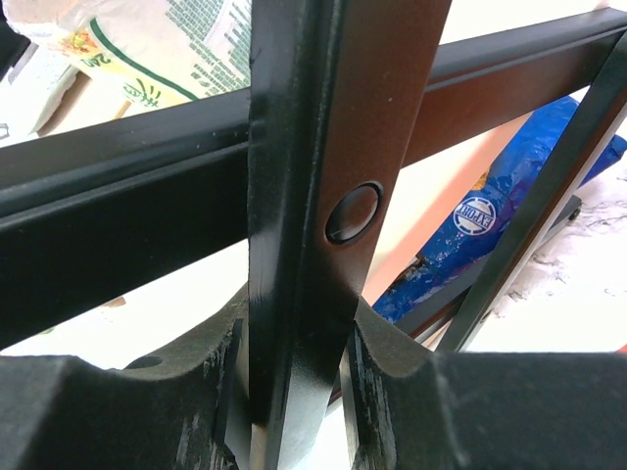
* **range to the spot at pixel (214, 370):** 0.075 m
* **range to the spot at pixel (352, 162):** 0.065 m
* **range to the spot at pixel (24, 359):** 0.034 m
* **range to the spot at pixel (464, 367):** 0.033 m
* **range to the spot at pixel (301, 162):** 0.060 m
